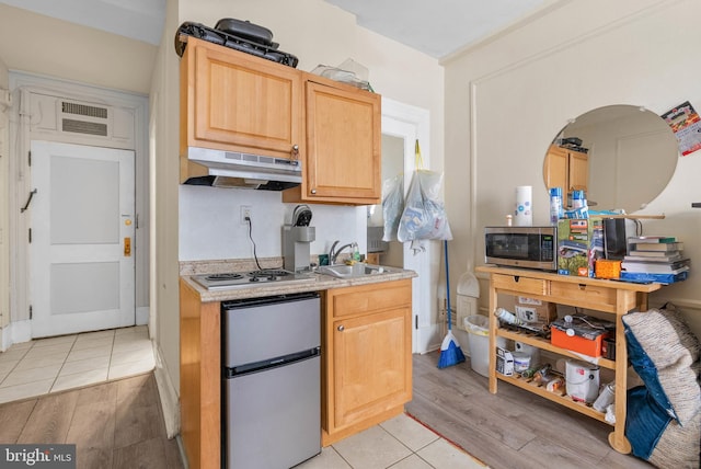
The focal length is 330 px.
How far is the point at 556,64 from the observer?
2.44 m

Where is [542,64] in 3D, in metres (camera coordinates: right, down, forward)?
(1.47, -1.30, 2.53)

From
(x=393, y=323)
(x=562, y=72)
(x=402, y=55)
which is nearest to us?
(x=393, y=323)

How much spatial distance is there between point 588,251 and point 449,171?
5.14 ft

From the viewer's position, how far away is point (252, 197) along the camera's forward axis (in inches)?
83.3

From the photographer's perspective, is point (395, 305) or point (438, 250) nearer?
point (395, 305)

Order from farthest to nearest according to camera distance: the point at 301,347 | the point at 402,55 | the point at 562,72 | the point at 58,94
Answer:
the point at 58,94 > the point at 402,55 > the point at 562,72 > the point at 301,347

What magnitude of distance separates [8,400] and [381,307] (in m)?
2.61

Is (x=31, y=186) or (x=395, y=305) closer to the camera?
(x=395, y=305)

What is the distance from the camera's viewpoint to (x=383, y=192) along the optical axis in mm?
2922

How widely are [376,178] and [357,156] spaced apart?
8.0 inches

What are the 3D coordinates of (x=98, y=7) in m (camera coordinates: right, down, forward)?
(-1.74, -1.57, 2.27)

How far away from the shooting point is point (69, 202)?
3.61 metres

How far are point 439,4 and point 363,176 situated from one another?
1477 mm

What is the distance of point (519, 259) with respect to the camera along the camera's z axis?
2.23m

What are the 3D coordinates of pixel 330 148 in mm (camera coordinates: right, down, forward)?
(-126, -534, 2051)

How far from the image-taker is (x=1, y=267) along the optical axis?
124 inches

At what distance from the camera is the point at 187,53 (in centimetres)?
160

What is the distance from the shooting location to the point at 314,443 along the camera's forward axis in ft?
5.43

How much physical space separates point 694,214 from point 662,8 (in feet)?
4.03

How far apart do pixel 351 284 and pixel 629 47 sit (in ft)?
7.53

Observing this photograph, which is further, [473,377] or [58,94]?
[58,94]

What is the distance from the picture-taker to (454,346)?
286cm
